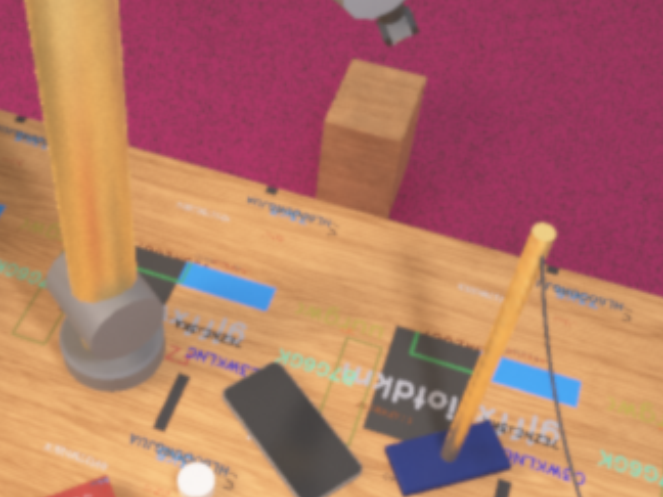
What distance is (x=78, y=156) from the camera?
0.742 metres

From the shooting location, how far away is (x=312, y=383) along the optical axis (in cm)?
101.2

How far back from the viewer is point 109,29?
0.671 metres

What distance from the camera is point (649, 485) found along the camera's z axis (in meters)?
0.974

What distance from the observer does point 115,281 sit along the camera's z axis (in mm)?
875

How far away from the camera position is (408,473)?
0.940m

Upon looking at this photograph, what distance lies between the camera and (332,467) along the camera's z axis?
0.944 metres

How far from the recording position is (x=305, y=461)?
0.945 m
